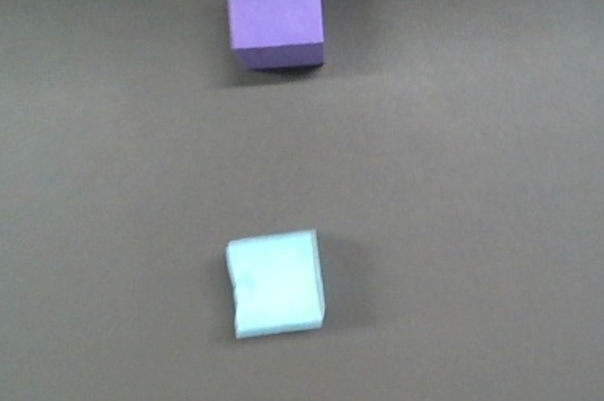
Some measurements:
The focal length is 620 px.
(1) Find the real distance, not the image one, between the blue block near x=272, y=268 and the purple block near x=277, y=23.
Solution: roughly 17.0 cm
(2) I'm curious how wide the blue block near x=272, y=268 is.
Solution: I'd say 6.3 cm.
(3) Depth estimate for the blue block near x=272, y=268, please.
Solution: The camera is 45.1 cm from the blue block near x=272, y=268.
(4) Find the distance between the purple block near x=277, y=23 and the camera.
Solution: Approximately 41.3 cm.
